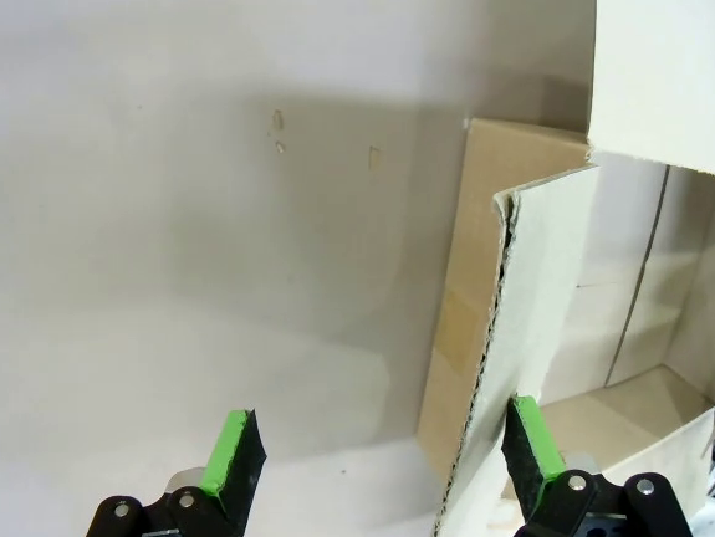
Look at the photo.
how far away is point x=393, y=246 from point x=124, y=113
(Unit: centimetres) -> about 17.1 cm
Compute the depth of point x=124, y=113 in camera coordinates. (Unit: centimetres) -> about 19.6 cm
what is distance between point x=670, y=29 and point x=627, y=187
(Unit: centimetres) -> about 17.6 cm
